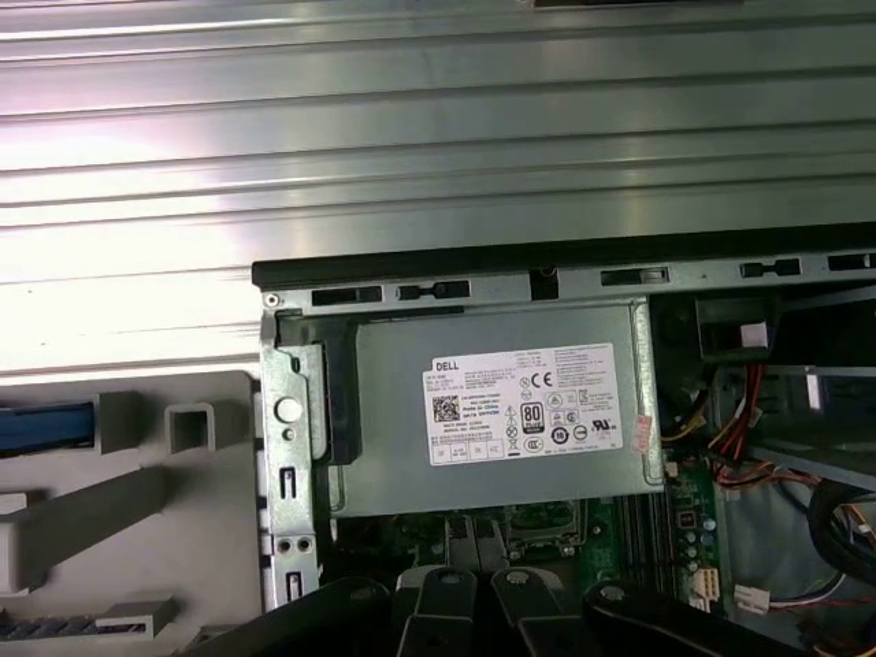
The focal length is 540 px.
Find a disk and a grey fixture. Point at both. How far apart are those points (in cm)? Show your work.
Disk: pixel (43, 423), depth ≈ 28.6 cm
Grey fixture: pixel (136, 501), depth ≈ 32.8 cm
Offset in the image plane ≈ 6.1 cm
Depth offset = 32.8 - 28.6 = 4.2 cm
Straight-line distance = √(offset in the image plane² + depth offset²) = √(6.1² + 4.2²) = 7.4 cm
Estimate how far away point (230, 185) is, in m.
0.379
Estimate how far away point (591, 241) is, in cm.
21.2
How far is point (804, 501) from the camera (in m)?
0.371
